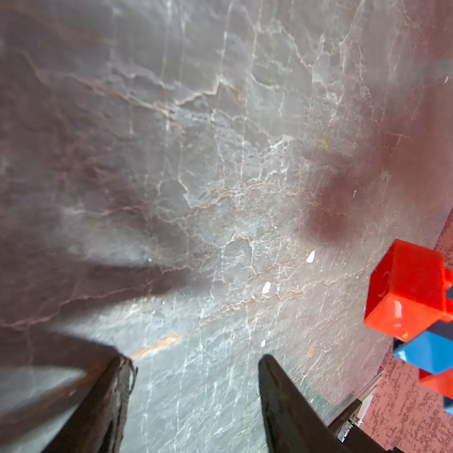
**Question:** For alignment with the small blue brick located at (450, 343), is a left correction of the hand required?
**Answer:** no

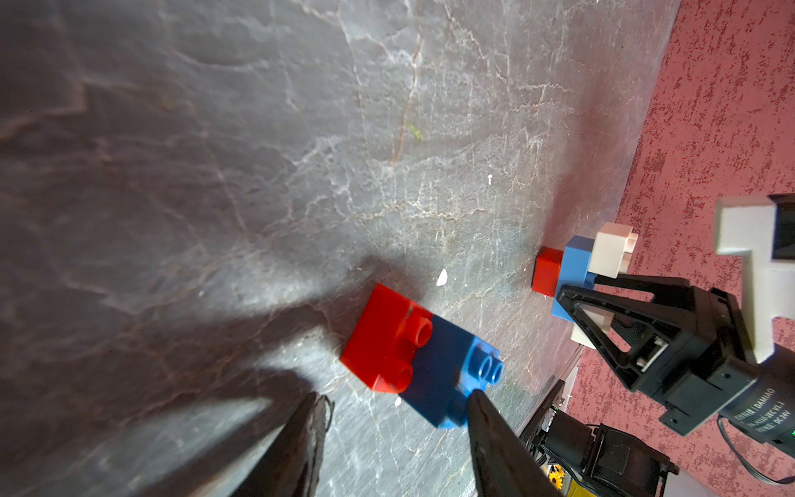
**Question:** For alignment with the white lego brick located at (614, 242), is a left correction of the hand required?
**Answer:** no

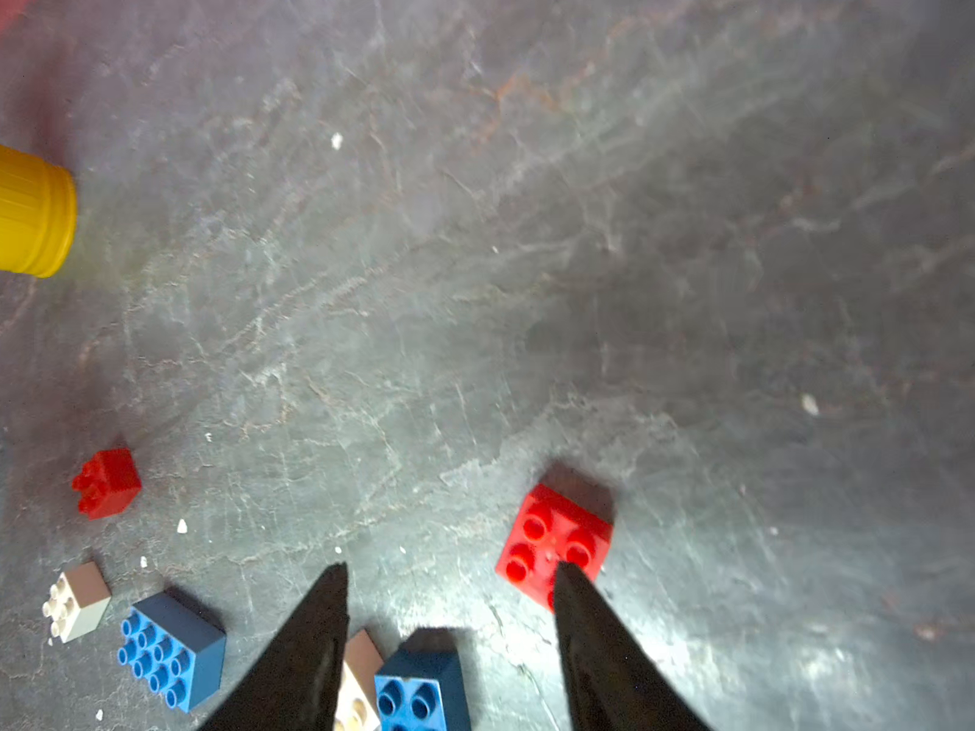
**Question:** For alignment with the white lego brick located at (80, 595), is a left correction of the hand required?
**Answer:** yes

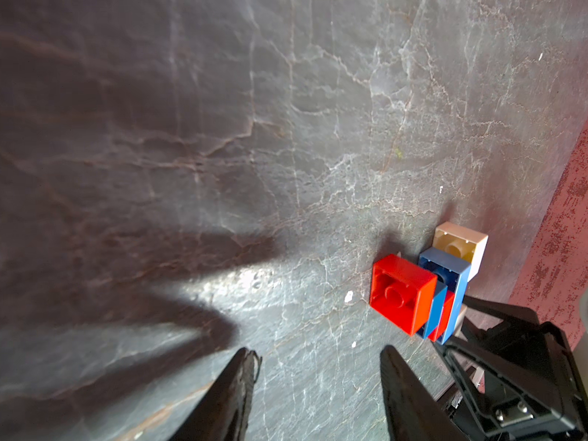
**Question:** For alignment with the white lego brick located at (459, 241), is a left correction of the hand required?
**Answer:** no

